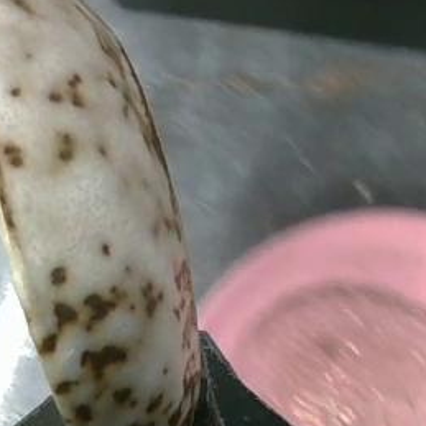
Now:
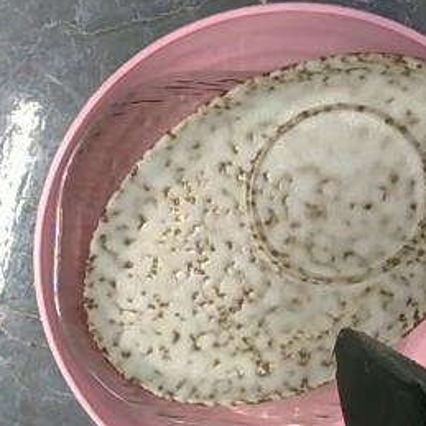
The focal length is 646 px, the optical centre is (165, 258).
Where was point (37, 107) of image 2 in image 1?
hidden
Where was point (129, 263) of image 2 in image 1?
hidden
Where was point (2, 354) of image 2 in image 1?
out of view
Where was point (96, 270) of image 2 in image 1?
hidden
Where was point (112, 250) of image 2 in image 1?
hidden
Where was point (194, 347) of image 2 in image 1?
out of view
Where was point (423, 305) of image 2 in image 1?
out of view
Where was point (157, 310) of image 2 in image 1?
out of view
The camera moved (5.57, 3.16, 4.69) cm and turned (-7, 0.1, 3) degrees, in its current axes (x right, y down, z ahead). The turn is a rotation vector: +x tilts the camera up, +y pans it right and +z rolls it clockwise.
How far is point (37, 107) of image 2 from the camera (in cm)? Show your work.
Same point in image 1: hidden, so can't triangulate
Depth by eye ≈ 28.6 cm
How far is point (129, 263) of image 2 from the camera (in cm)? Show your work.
Same point in image 1: hidden, so can't triangulate
Depth by eye ≈ 27.1 cm
